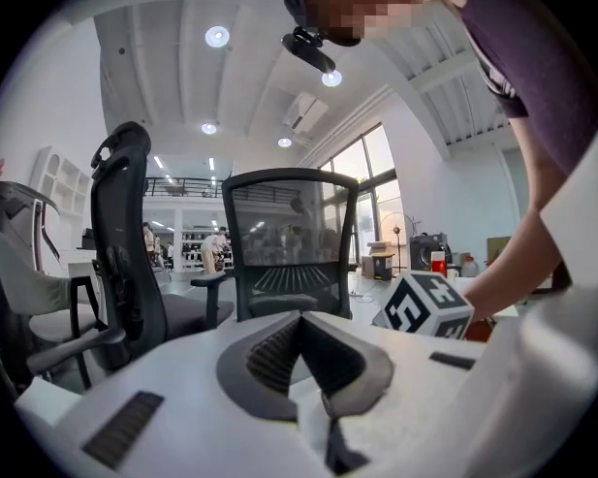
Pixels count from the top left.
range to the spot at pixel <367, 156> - 3.86 m
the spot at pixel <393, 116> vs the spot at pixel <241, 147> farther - The spot at pixel <241, 147>
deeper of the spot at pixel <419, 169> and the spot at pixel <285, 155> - The spot at pixel <285, 155>
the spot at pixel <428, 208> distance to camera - 2.42 m
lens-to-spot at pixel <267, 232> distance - 0.51 m
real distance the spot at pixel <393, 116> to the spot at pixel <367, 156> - 1.36 m
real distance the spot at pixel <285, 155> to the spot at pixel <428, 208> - 5.68 m
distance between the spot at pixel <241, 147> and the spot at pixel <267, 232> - 6.05 m
